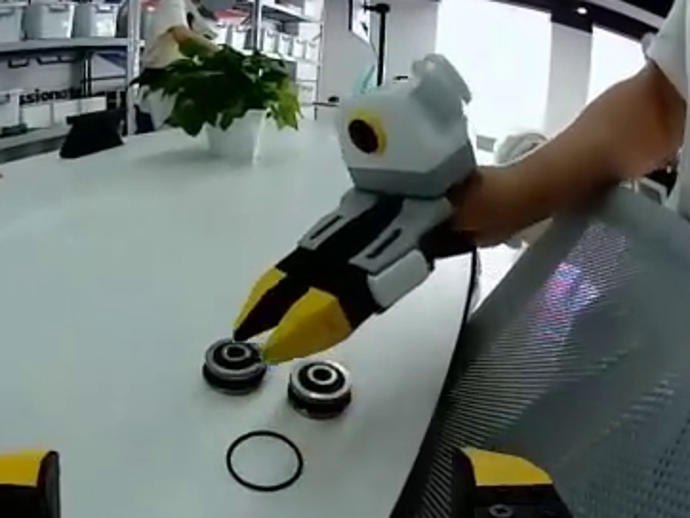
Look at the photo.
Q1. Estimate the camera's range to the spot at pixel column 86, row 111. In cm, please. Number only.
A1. 226.9

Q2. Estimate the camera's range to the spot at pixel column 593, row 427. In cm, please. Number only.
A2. 15.8

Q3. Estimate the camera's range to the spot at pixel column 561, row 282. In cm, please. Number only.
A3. 28.1

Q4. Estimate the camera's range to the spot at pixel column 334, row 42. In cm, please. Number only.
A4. 537.1

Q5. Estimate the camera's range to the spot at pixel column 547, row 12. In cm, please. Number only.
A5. 432.5

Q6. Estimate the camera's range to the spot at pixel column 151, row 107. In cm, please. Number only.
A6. 140.3

